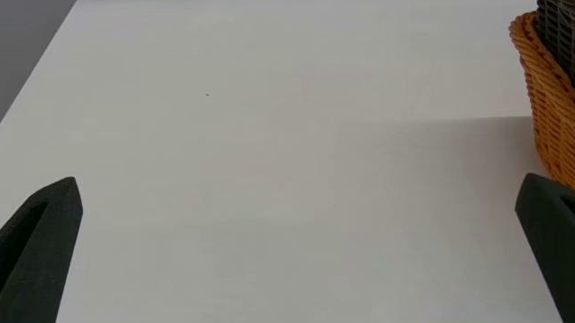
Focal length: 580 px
Seen from the camera, the surface at x=453, y=199 lies at a depth of 414 mm.
Depth comparison of the surface at x=566, y=48 and the surface at x=279, y=39: the farther is the surface at x=279, y=39.
The straight-line distance between the surface at x=408, y=168 and the surface at x=461, y=283 is 113 mm.
The surface at x=408, y=168 is at a depth of 442 mm.
Relative to the camera, the surface at x=409, y=232 sits at a depth of 388 mm.
In this image, the surface at x=542, y=133 is behind the surface at x=461, y=283 by roughly 57 mm.
Going straight from the surface at x=542, y=133 to the surface at x=453, y=199 covers 75 mm.
